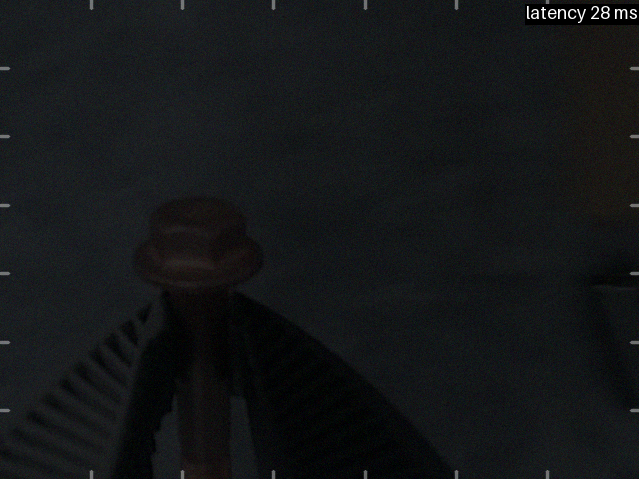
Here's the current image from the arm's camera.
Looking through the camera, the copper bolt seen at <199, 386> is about 0.120 m away.
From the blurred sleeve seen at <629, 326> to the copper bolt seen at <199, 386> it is 0.119 m.
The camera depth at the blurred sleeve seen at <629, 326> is 0.184 m.
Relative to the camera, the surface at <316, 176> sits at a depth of 0.176 m.
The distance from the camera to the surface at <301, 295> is 0.175 m.
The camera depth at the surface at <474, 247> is 0.181 m.
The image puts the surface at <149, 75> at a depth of 0.171 m.
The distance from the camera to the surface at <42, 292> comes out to 0.167 m.
